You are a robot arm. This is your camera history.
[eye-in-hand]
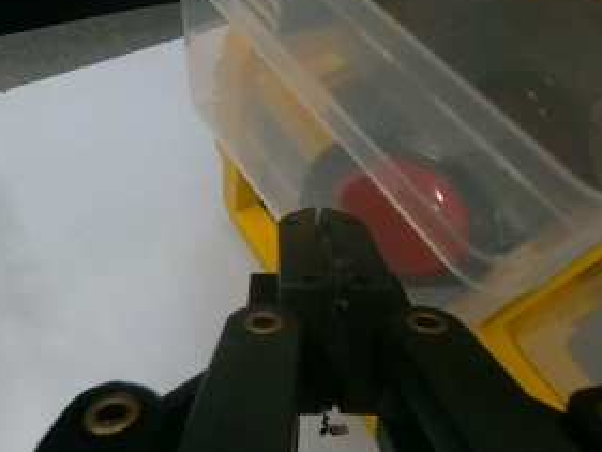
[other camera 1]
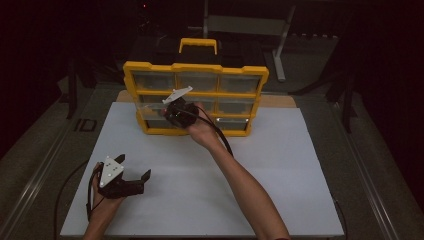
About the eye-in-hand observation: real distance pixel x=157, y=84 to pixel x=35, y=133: 9.0 centimetres
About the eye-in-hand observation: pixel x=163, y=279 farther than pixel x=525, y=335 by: 12.7 centimetres
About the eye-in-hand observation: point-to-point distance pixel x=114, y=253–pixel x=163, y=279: 3.3 centimetres
